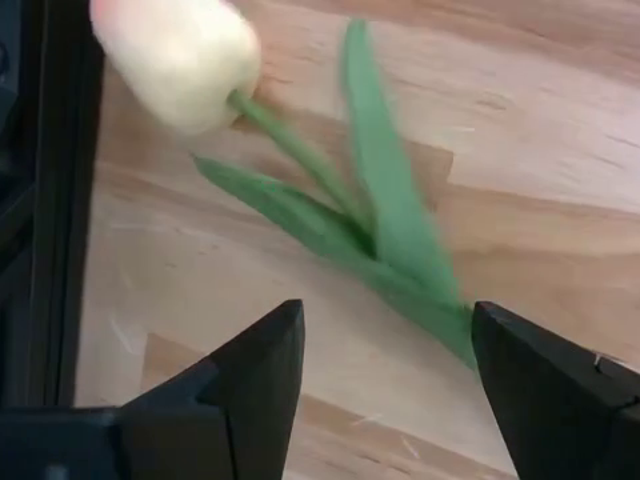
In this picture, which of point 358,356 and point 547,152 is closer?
point 547,152

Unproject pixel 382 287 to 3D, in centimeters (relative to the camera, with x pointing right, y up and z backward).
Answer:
(2.2, -1.7, -15.1)

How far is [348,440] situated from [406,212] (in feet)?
0.341

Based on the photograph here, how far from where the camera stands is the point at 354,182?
0.146 m

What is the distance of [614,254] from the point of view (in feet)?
0.429

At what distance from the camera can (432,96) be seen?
132 millimetres

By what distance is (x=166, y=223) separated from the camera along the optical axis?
0.567ft

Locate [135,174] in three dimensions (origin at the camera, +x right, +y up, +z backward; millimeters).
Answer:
(-70, 25, -170)

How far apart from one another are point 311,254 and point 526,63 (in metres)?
0.093

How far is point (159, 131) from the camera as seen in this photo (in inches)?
6.36

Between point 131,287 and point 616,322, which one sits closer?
point 616,322

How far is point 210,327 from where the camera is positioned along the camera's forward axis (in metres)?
0.182

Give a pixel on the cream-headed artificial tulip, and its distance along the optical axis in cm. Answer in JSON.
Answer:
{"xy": [176, 60], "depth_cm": 12.6}

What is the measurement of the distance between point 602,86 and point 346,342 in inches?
4.73

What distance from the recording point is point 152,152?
16.5cm

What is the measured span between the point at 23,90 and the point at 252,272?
9.7 centimetres

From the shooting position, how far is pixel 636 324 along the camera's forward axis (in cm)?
13.5

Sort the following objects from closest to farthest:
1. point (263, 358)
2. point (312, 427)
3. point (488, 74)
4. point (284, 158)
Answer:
point (263, 358)
point (488, 74)
point (284, 158)
point (312, 427)
